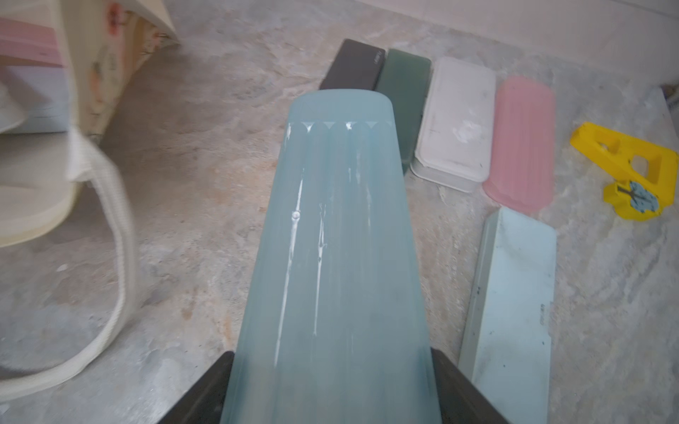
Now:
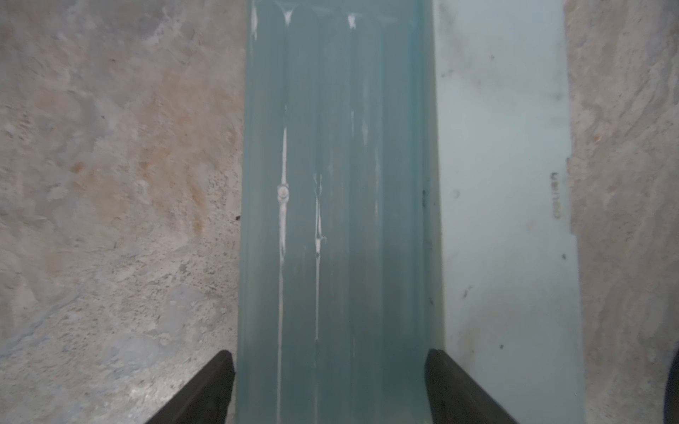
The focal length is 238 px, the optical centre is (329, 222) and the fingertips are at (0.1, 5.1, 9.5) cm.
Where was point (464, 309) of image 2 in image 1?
[489, 339]
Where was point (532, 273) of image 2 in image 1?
[525, 342]
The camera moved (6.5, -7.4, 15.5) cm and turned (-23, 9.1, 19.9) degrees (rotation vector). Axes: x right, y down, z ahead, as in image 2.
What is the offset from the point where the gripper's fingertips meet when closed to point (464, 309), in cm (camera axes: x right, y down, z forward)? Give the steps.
In image 1: (489, 339)
Lens distortion: small
Corrected for the turn = (489, 339) rotated by (23, -9.1, -19.9) degrees = (442, 187)
Parallax in y = 187 - 309 = -122 px
Pixels from centre = 187 - 222 = -35 px
Depth = (focal length * move down - pixels from centre * move ahead) / parallax = (238 * (-7.4) - (-35) * 15.5) / (-122) = (-1761.2 - (-542.5)) / (-122) = -1218.7 / (-122) = 10.0 cm
Right of the camera: about 5.7 cm
Down from the camera: about 3.4 cm
Offset = (right, down, depth) - fingertips = (5.7, 3.4, 10.0) - (0.1, 5.1, 9.5) = (5.6, -1.7, 0.5) cm
Is that point where the fingertips would close? no
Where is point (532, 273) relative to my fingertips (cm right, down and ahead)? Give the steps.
In image 1: (525, 342)
Lens distortion: small, but non-square pixels can throw off triangulation
Estimated depth: about 10.4 cm
Right of the camera = (x - centre x) * depth / focal length = (532 - 329) * 10.4 / 238 = 8.9 cm
Down from the camera = (y - centre y) * depth / focal length = (273 - 222) * 10.4 / 238 = 2.2 cm
Offset = (right, down, depth) - fingertips = (8.9, 2.2, 10.4) - (0.1, 5.1, 9.5) = (8.8, -2.9, 0.9) cm
Is that point where the fingertips would close? no
